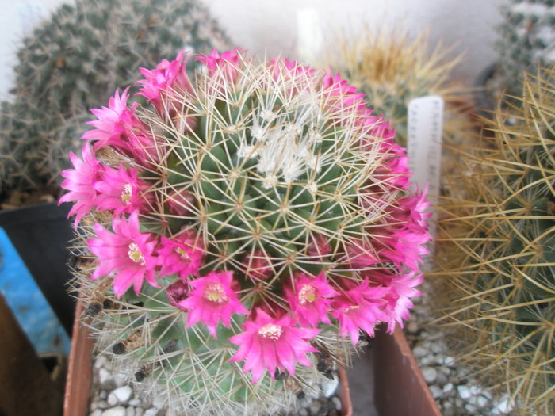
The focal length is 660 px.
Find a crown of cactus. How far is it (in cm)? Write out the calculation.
Position in the image: (241, 227)
Edges: (143, 379), (339, 78)
Apparent span = sqrt((339 - 143)^2 + (379 - 78)^2) = 359 px
Physical span ≈ 8.3 cm
Depth = focal length * physical span / apparent span = 660 * 8.3 / 359 = 15.3 cm
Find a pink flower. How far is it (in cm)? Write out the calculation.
Position in the image: (272, 345)
Edges: (231, 341), (319, 330)
Apparent span = sqrt((319 - 231)^2 + (341 - 330)^2) = 89 px
Physical span ≈ 1.9 cm
Depth = focal length * physical span / apparent span = 660 * 1.9 / 89 = 14.1 cm
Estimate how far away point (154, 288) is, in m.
0.151
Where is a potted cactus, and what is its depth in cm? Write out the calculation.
Position in the image: (506, 251)
Edges: (506, 408), (527, 75)
Apparent span = sqrt((527 - 506)^2 + (408 - 75)^2) = 334 px
Physical span ≈ 8.6 cm
Depth = focal length * physical span / apparent span = 660 * 8.6 / 334 = 17.0 cm
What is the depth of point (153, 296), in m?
0.150
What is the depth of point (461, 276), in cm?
18.0
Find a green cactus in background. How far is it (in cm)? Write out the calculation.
Position in the image: (402, 77)
Edges: (340, 42), (470, 120)
Apparent span = sqrt((470 - 340)^2 + (120 - 42)^2) = 152 px
Physical span ≈ 6.0 cm
Depth = focal length * physical span / apparent span = 660 * 6.0 / 152 = 26.1 cm
